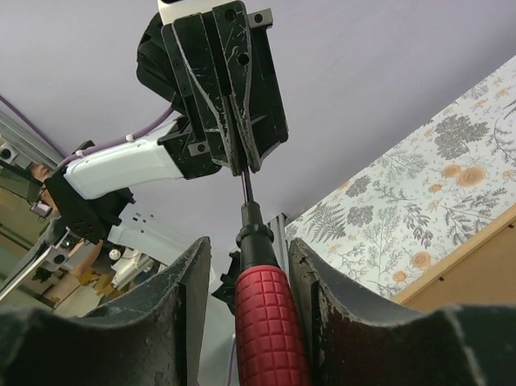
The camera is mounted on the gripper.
How far left or right should I steer the arm to line up with the red handle?
Answer:
right by 7 mm
